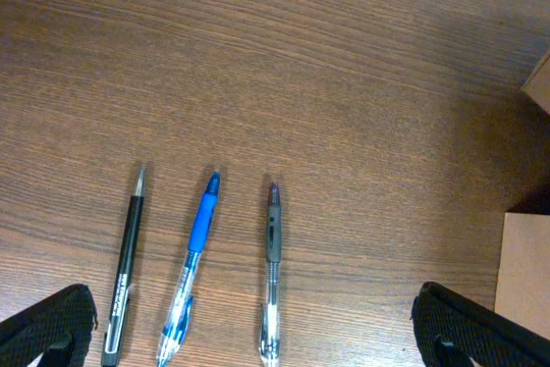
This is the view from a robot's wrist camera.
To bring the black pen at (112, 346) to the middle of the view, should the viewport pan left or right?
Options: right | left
left
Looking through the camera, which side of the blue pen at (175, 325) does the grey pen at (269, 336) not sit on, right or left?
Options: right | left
left
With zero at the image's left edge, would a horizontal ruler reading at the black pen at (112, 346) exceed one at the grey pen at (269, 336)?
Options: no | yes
no
